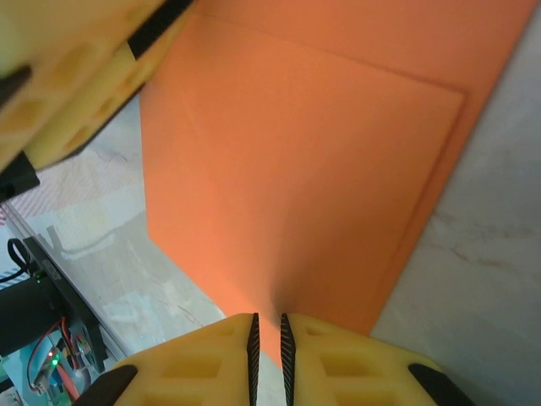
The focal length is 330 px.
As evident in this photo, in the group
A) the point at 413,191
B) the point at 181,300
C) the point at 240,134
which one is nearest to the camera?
the point at 413,191

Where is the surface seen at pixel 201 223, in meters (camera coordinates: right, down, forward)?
(-0.021, 0.006, 0.109)

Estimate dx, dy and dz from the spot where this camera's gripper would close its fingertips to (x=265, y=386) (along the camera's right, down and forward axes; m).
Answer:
(-0.002, 0.028, 0.022)

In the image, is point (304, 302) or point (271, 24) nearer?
point (271, 24)

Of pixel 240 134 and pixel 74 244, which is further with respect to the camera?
pixel 74 244

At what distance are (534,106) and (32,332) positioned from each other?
0.404 metres

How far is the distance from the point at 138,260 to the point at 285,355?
0.105m

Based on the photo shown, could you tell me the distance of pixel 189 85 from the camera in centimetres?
9.0

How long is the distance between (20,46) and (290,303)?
7.7cm

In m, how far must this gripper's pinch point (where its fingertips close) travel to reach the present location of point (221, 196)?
0.040

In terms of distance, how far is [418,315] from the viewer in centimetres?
6.4

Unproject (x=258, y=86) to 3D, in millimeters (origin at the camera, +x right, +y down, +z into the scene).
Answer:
(-2, -26, 73)

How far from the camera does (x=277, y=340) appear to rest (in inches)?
3.96

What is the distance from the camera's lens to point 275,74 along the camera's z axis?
0.227ft

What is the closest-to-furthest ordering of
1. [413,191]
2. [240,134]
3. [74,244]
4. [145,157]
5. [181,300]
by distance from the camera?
[413,191]
[240,134]
[145,157]
[181,300]
[74,244]

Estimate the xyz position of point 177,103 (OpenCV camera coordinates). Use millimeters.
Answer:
(-26, -29, 97)

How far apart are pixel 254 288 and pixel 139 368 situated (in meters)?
0.044

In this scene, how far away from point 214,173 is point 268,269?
1.22 inches

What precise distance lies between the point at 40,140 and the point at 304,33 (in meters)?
0.066

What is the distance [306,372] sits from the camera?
0.061 metres

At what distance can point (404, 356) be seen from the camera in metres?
0.065

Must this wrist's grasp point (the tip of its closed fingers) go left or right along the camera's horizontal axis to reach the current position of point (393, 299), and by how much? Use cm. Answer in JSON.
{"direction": "right", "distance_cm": 2.4}

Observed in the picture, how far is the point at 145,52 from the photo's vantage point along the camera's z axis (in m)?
0.077

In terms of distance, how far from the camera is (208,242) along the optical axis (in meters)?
0.110

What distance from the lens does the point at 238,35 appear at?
0.238 feet

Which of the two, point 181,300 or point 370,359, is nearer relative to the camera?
point 370,359

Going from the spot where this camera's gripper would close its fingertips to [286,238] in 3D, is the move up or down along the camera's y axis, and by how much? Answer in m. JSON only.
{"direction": "up", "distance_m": 0.026}
